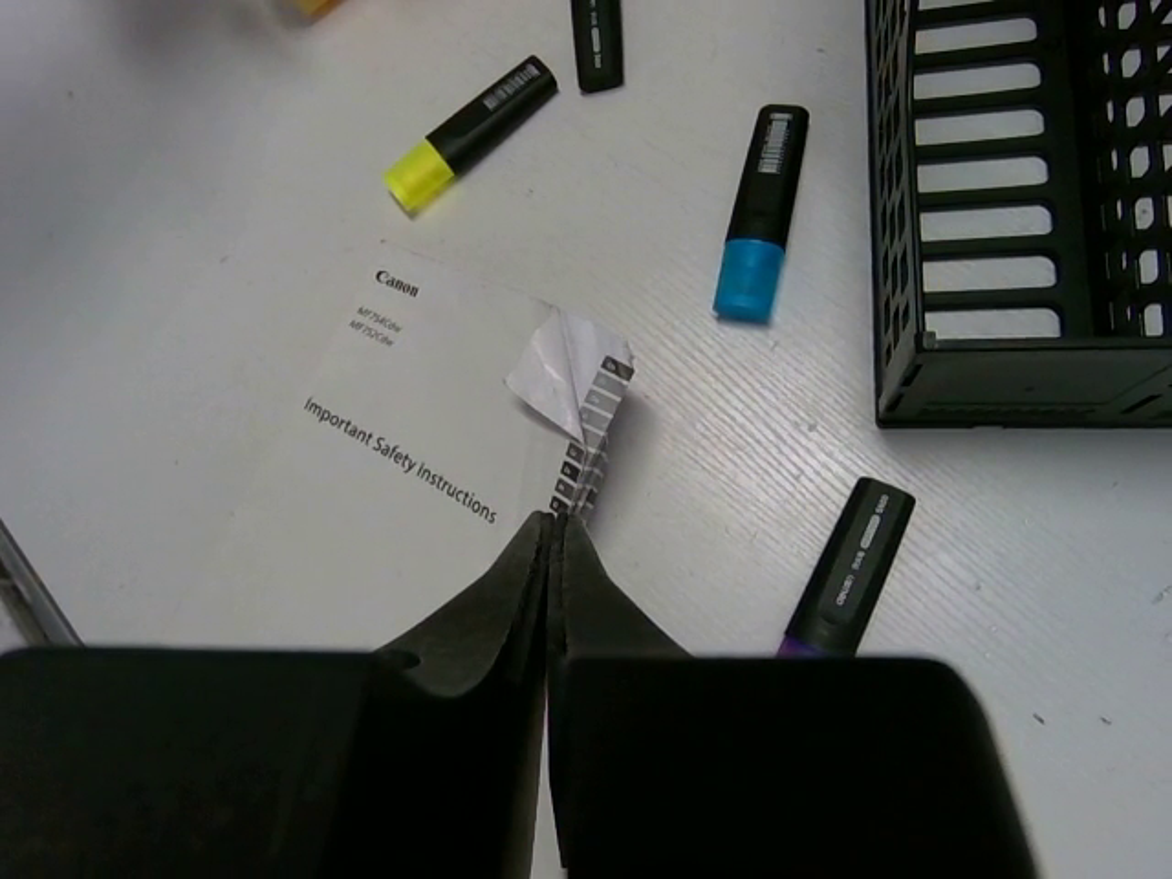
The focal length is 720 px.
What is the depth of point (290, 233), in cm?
40.8
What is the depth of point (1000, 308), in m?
0.302
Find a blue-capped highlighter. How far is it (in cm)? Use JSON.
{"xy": [762, 211], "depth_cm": 32.4}
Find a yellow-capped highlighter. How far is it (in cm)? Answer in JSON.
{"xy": [469, 136], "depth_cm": 37.4}
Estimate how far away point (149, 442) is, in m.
0.403
